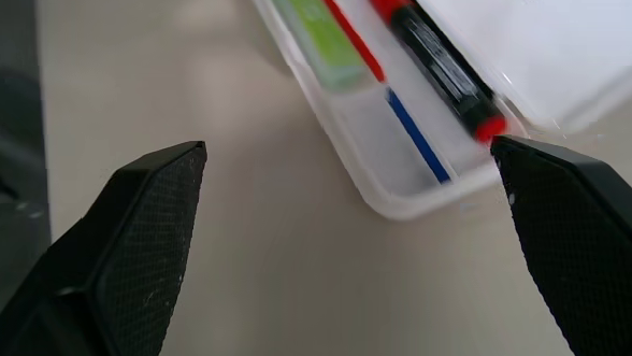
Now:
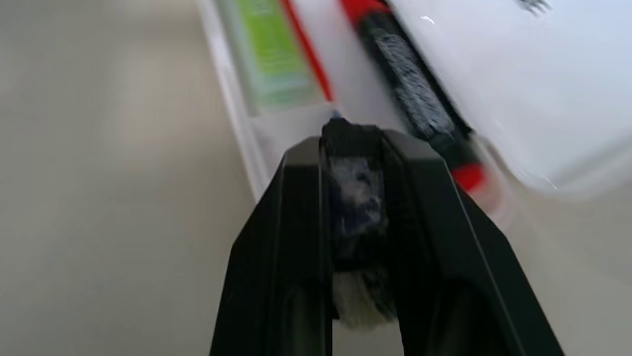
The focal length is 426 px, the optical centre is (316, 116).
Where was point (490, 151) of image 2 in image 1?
[508, 104]
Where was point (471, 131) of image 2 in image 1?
[492, 91]
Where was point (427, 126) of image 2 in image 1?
[457, 92]
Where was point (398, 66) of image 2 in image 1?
[428, 48]
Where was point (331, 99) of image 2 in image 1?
[383, 80]
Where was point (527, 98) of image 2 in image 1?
[530, 60]
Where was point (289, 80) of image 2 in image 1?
[349, 68]
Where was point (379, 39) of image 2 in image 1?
[411, 28]
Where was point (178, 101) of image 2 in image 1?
[264, 94]
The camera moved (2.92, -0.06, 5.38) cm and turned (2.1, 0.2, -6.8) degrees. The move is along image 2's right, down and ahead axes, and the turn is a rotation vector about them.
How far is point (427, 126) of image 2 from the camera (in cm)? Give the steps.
Match in image 1: (457, 92)
Lens distortion: small
Without the rotation = (457, 92) rotated by (-2.1, -0.2, 6.8) degrees = (456, 124)
Parallax in x = 456 − 427 = 29 px
Pixels from centre = 456 − 316 = 140 px
Depth = (focal length × move right − pixels from centre × move ahead) ÷ parallax = (426 × 2.92 − 140 × 5.38) ÷ 29 = (1243.92 − 753.2) ÷ 29 = 490.72 ÷ 29 = 16.9 cm
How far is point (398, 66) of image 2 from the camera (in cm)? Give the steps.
Match in image 1: (428, 48)
Lens distortion: small
Without the rotation = (428, 48) rotated by (-2.1, -0.2, 6.8) degrees = (432, 77)
Parallax in x = 432 − 398 = 34 px
Pixels from centre = 432 − 316 = 116 px
Depth = (focal length × move right − pixels from centre × move ahead) ÷ parallax = (426 × 2.92 − 116 × 5.38) ÷ 34 = (1243.92 − 624.08) ÷ 34 = 619.84 ÷ 34 = 18.2 cm
